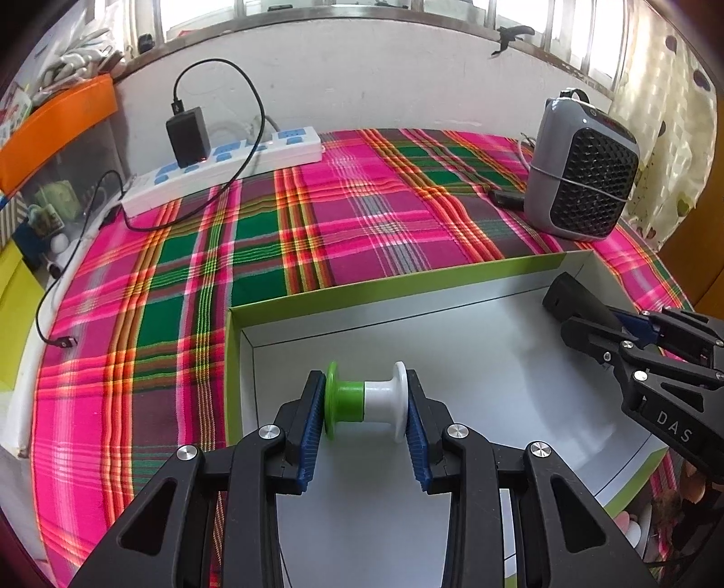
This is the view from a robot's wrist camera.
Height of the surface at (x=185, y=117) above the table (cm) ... 8.7
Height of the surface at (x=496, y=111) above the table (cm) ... 4.5
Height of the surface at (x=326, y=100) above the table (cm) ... 4.4
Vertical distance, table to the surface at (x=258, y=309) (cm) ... 3.1
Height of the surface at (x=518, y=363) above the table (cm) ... 0.0
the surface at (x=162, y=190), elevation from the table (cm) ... 1.6
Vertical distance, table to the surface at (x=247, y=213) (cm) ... 0.0
